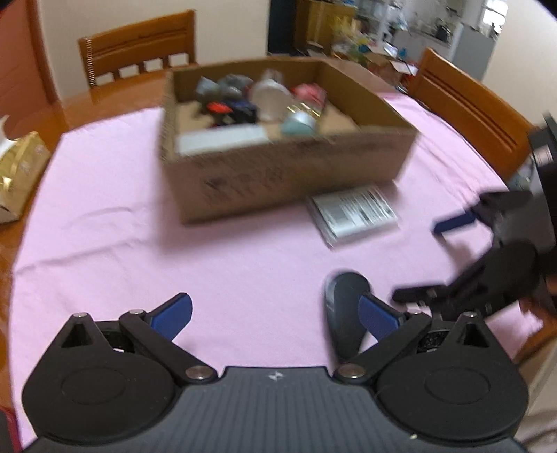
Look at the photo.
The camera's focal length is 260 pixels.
<question>Is the point at 285,433 set back farther from the camera than the point at 375,71? Reply YES or NO.</question>
<answer>NO</answer>
<question>In three-dimensional space, how far apart are the point at 375,71 and the point at 273,332?</question>
<answer>3.415 m</answer>
<question>what is distance of the point at 469,379 to the camera</question>
<answer>0.045 m</answer>
<question>Does the gap between the lens and the point at 273,332 exceed 0.3 m? Reply YES or NO.</question>
<answer>NO</answer>
